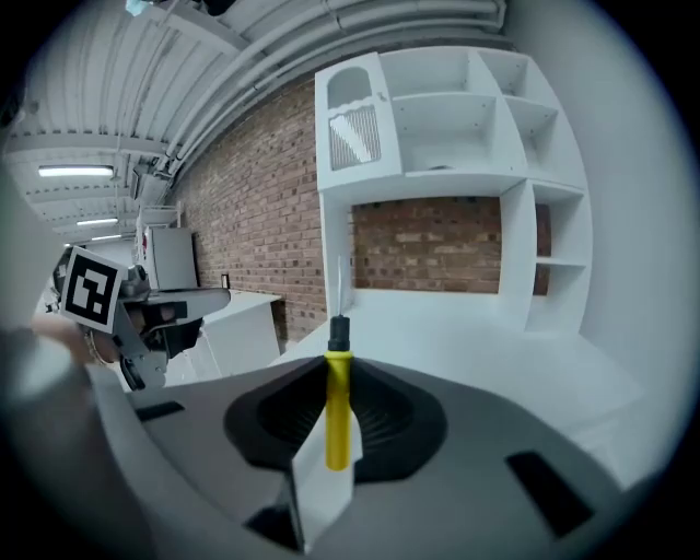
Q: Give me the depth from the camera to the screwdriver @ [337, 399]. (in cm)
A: 9.9 cm.
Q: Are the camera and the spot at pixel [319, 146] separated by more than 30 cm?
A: Yes.
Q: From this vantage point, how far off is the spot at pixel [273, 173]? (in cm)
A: 101.2 cm.
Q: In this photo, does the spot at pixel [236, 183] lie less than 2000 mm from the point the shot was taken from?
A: Yes.
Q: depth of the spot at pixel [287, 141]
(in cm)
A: 92.6 cm.
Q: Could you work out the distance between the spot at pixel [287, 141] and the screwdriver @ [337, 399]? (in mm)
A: 1389 mm.
